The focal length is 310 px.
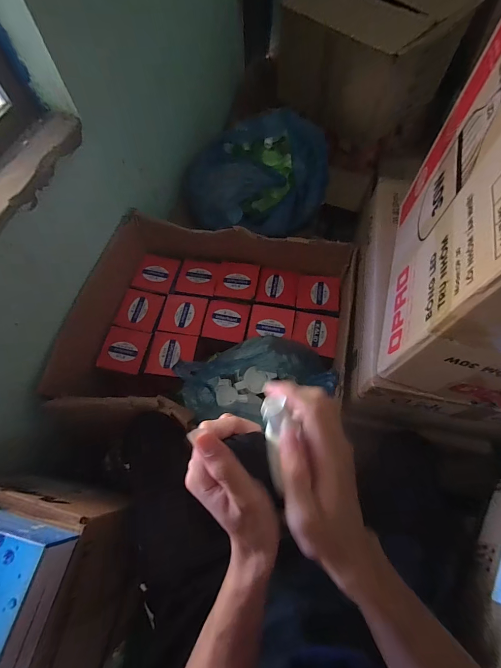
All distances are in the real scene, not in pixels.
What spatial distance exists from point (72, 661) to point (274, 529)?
475 mm

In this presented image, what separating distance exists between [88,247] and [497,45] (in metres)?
0.798

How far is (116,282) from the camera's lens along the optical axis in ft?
2.887

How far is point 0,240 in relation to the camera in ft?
1.754

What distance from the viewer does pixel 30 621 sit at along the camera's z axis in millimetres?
356

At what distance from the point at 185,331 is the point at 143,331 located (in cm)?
12.1

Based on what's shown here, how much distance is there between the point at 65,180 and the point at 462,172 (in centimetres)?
69.6

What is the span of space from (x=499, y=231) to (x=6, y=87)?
31.56 inches

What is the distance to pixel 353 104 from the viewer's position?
3.269 ft

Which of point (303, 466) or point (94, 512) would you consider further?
point (94, 512)

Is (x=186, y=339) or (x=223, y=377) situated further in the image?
(x=186, y=339)

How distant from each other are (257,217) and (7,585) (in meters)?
0.906

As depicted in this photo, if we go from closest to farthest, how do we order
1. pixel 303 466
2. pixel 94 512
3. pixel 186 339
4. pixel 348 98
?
pixel 303 466
pixel 94 512
pixel 186 339
pixel 348 98

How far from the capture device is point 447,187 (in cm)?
44.4

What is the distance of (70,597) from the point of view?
42.8 centimetres

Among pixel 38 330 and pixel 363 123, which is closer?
pixel 38 330

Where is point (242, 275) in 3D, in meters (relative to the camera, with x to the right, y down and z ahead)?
(-0.023, -0.175, 0.937)

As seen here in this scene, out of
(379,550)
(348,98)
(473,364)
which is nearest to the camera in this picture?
(379,550)

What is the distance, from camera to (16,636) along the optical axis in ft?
1.115

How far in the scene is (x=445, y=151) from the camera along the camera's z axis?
0.499 m

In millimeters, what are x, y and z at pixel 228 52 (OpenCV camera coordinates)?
(-84, -1065, 1193)

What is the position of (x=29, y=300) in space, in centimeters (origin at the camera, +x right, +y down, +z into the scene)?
(-43.1, -6.6, 61.5)

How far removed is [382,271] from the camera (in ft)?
2.029
